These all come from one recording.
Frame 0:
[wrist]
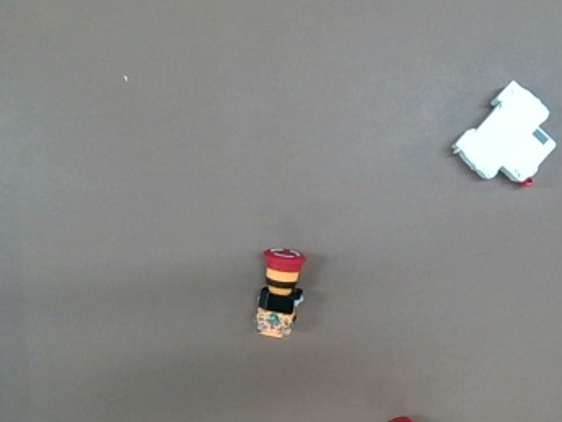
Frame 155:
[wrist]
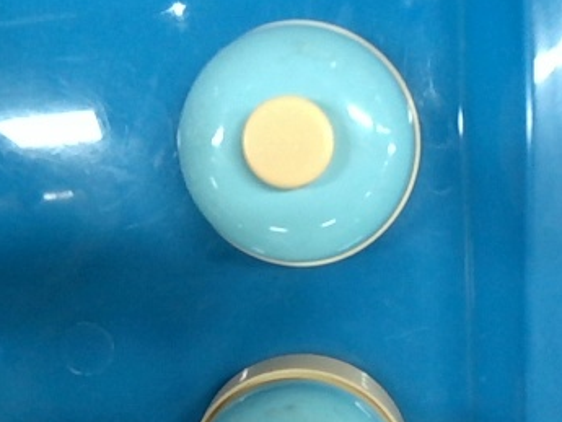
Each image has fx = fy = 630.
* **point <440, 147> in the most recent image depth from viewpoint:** 17.6 cm
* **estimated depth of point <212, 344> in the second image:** 18.8 cm
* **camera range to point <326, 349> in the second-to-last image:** 59.3 cm
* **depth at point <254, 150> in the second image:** 14.0 cm
